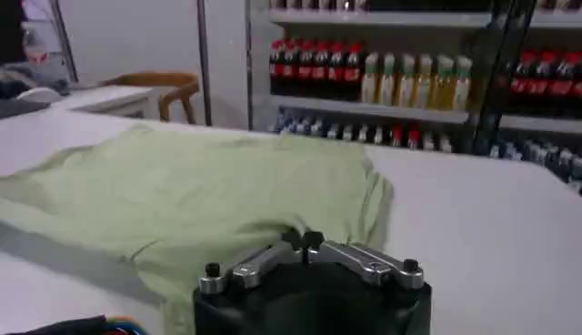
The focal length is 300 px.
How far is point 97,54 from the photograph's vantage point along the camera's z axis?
7.490ft

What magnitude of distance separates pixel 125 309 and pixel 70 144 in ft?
1.659

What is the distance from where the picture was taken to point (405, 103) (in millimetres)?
1270

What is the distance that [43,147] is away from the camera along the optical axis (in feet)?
1.946

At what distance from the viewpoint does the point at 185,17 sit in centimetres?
197.5

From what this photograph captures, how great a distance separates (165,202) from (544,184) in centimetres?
60.6

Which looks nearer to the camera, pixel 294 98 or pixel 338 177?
pixel 338 177

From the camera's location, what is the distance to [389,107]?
4.147ft

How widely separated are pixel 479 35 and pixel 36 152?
1.454 m

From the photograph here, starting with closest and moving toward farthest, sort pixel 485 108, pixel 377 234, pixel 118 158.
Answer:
pixel 377 234 → pixel 118 158 → pixel 485 108

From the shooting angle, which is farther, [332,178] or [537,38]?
[537,38]

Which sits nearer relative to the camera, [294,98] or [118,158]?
[118,158]

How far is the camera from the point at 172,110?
2.251 m

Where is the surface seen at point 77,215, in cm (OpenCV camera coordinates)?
(-27.6, 5.3, 38.0)

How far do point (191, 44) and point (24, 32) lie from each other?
1009 millimetres

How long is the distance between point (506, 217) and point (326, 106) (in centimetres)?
100.9

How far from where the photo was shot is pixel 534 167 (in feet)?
1.848

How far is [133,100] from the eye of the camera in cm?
110.8

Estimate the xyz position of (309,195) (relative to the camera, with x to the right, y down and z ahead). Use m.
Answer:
(0.022, 0.032, 0.442)

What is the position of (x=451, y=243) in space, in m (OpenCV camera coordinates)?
(0.185, 0.082, 0.352)

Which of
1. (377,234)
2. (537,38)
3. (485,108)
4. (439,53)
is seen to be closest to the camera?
(377,234)

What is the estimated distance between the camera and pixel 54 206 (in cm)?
39.9

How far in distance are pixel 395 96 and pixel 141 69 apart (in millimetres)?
1889
